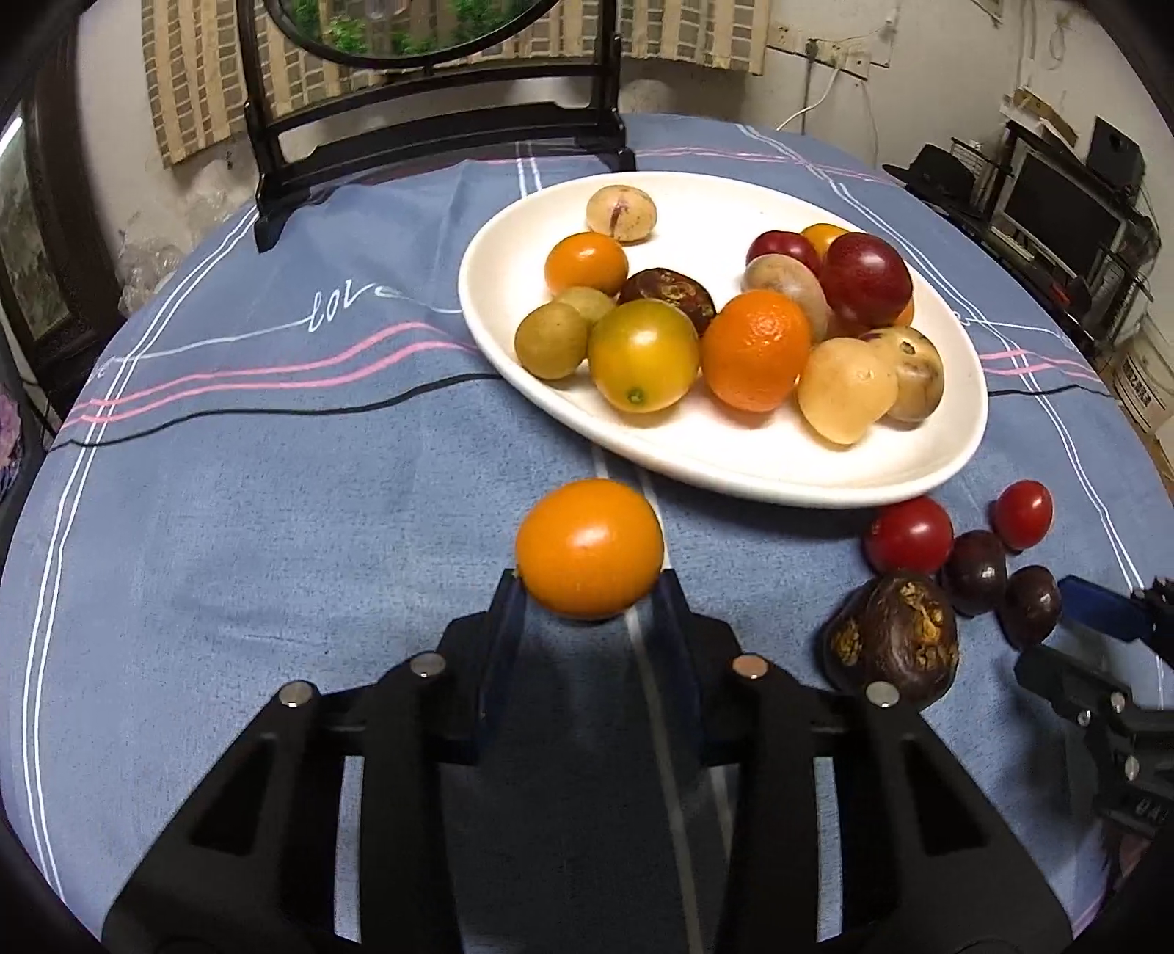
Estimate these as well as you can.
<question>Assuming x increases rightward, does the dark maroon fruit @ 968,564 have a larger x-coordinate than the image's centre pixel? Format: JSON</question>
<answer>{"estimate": "yes"}</answer>
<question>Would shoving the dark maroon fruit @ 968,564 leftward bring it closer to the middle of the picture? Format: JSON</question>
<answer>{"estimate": "yes"}</answer>
